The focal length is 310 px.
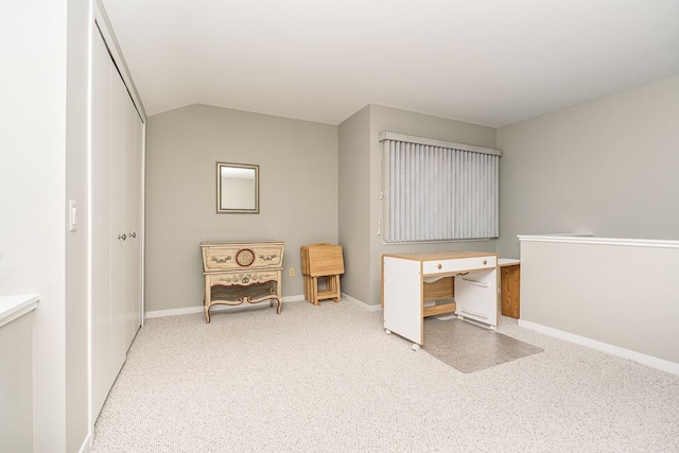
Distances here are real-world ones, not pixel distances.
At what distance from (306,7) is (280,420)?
97.0 inches

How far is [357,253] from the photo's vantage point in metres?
3.92

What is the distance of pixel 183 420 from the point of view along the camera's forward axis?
163 centimetres

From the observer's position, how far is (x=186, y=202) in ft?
11.7

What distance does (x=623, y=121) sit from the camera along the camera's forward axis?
10.8ft

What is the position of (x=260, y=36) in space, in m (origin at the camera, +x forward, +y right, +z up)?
(2.30, -0.58, 1.41)

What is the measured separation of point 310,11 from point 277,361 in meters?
2.46

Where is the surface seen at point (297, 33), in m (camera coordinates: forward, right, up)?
(2.28, -0.31, 1.42)

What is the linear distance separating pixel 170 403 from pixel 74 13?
1.96m

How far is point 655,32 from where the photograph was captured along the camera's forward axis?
2293 millimetres

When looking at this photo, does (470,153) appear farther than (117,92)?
Yes

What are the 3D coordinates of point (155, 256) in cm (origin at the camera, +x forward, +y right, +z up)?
(343, -203, -33)

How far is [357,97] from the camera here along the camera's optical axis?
345 cm

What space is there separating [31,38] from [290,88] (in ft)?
7.44

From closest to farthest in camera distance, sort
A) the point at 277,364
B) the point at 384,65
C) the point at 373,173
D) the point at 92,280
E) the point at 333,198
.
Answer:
the point at 92,280, the point at 277,364, the point at 384,65, the point at 373,173, the point at 333,198

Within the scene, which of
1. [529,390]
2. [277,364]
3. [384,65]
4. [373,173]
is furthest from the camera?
[373,173]

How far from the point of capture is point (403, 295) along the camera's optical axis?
2.73 m

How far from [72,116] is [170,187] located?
7.80 feet

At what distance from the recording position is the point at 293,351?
8.27ft

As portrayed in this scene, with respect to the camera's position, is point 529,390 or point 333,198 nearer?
point 529,390

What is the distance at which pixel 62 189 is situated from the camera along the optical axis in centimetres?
117

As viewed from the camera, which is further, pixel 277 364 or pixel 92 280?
pixel 277 364

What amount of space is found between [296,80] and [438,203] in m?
2.27
